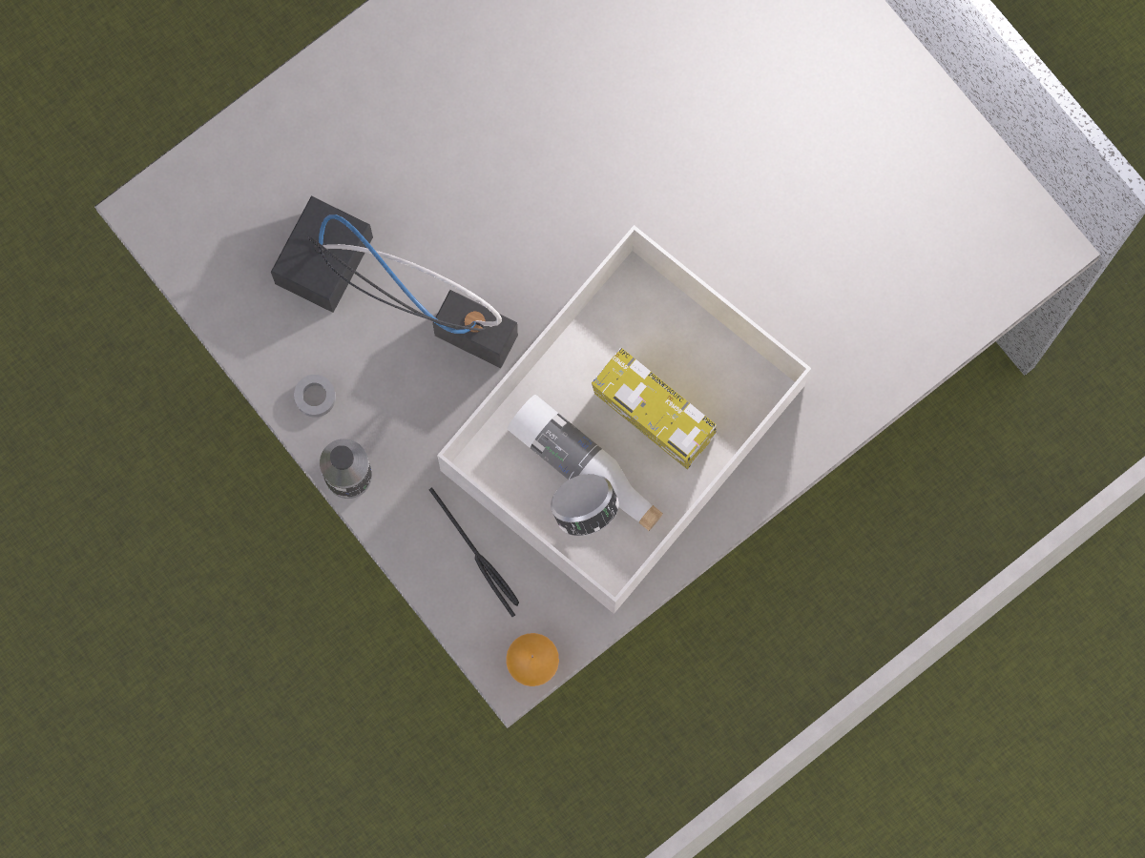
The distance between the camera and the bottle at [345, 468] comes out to 4.23 meters.
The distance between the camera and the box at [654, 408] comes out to 4.27 meters.
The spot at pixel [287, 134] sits 4.45 meters from the camera.
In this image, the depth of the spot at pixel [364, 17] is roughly 4.48 meters.
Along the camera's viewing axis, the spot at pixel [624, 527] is 4.35 meters out.
